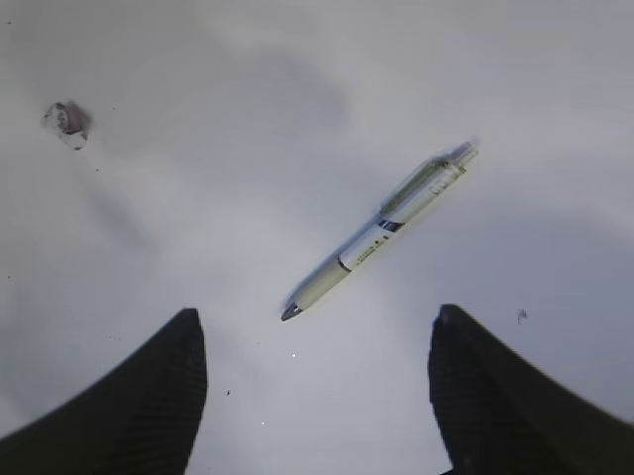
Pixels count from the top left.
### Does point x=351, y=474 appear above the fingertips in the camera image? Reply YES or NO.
NO.

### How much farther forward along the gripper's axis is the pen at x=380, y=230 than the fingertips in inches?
The pen at x=380, y=230 is 5.5 in ahead.

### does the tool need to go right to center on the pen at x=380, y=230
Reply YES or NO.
YES

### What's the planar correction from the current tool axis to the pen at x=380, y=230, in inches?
The gripper should go 1.5 in right and 1.7 in down.

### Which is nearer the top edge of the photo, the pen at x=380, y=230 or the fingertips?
The pen at x=380, y=230 is closer to the top edge than the fingertips.

